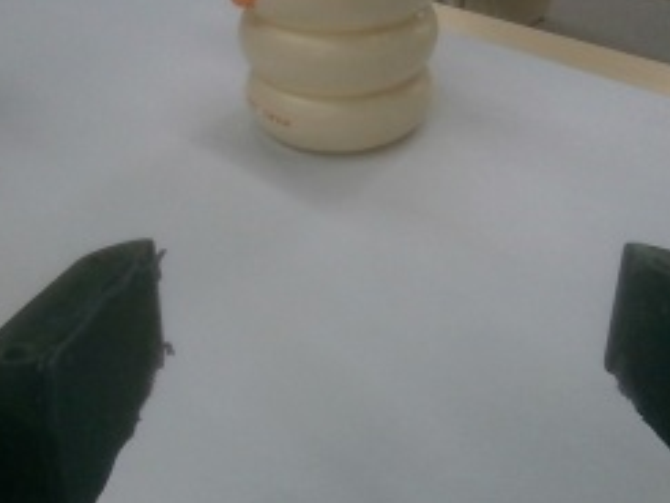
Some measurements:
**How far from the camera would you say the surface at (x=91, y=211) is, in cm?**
about 28.7 cm

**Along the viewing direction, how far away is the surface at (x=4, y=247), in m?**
about 0.269 m

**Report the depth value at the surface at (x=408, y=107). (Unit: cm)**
about 30.5 cm

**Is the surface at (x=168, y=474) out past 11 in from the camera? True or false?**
false

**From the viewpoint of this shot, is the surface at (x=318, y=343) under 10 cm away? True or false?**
false

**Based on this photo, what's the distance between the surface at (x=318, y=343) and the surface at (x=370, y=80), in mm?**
about 133 mm

